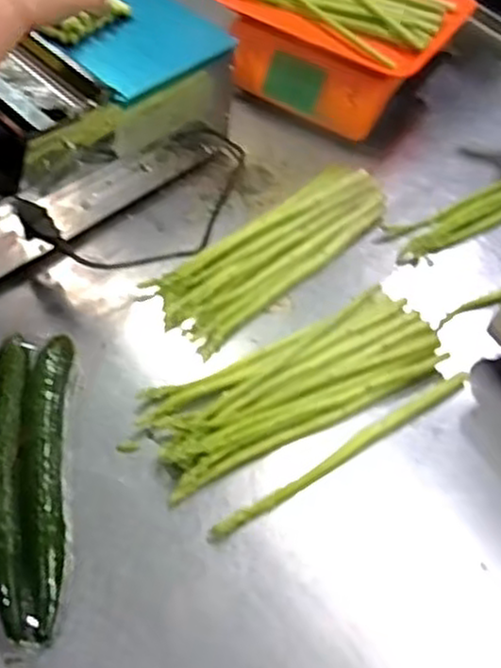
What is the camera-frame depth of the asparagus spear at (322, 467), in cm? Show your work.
Edges: (208, 539), (467, 374)
Actual span across the view ≈ 29.1 cm
Span in the image = √((467 − 208)² + (539 − 374)²) = 307 px
Focal length ≈ 760 px
Depth = focal length × actual span ÷ span in the image = 760 × 29.1 ÷ 307 = 72.0 cm
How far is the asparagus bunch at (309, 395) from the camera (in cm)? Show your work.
Edges: (158, 458), (429, 323)
Actual span across the view ≈ 30.2 cm
Span in the image = √((429 − 158)² + (458 − 323)²) = 303 px
Depth = focal length × actual span ÷ span in the image = 760 × 30.2 ÷ 303 = 75.7 cm
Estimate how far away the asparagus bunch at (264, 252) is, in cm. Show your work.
Edges: (166, 327), (383, 192)
Actual span across the view ≈ 29.3 cm
Span in the image = √((383 − 166)² + (327 − 192)²) = 256 px
Depth = focal length × actual span ÷ span in the image = 760 × 29.3 ÷ 256 = 87.0 cm
